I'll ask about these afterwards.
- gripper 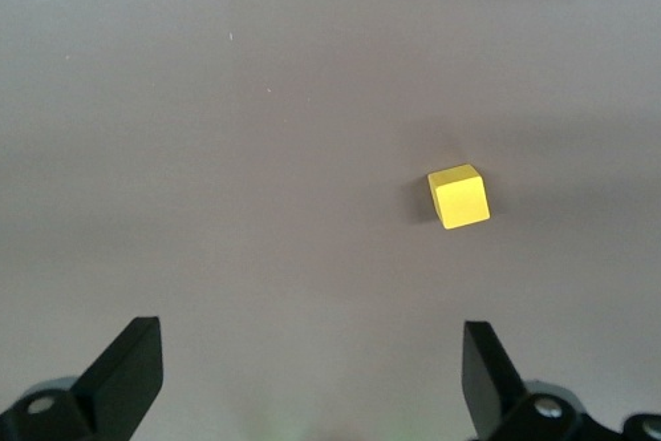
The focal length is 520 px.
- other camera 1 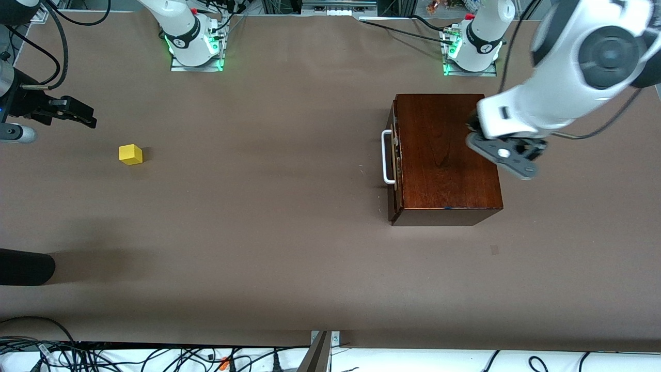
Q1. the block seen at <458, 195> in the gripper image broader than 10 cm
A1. No

